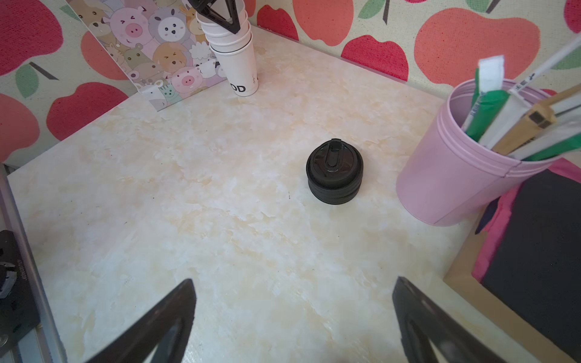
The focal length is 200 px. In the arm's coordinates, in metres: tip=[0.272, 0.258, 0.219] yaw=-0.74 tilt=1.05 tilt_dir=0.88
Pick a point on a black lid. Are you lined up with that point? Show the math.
Black lid: pixel (336, 161)
Spot straight below the gripper: (307, 305)
Error right in the picture ~ 0.054 m
Error up in the picture ~ 0.174 m
Picture right, in the arm's axes = (cos(yaw), sin(yaw)) = (cos(-0.74), sin(-0.74)) = (0.738, -0.674)
Picture up, in the arm's axes = (-sin(yaw), cos(yaw)) = (0.674, 0.738)
Move = error right * picture right + error up * picture up = 0.054 * (0.738, -0.674) + 0.174 * (0.674, 0.738) = (0.157, 0.092) m
Target = tip + move = (0.272, 0.258) + (0.157, 0.092) = (0.429, 0.350) m
Length of the move = sqrt(0.157**2 + 0.092**2) = 0.182 m
Lined up (within 0.02 m)? 0.182 >= 0.02, so no
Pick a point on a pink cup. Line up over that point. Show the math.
Pink cup: pixel (454, 175)
Spot straight below the gripper: (307, 305)
Error right in the picture ~ 0.167 m
Error up in the picture ~ 0.105 m
Picture right, in the arm's axes = (cos(yaw), sin(yaw)) = (cos(-0.74), sin(-0.74)) = (0.738, -0.674)
Picture up, in the arm's axes = (-sin(yaw), cos(yaw)) = (0.674, 0.738)
Move = error right * picture right + error up * picture up = 0.167 * (0.738, -0.674) + 0.105 * (0.674, 0.738) = (0.194, -0.035) m
Target = tip + move = (0.272, 0.258) + (0.194, -0.035) = (0.466, 0.223) m
Length of the move = sqrt(0.194**2 + (-0.035)**2) = 0.197 m
Already lined up (within 0.02 m)? 0.197 >= 0.02, so no
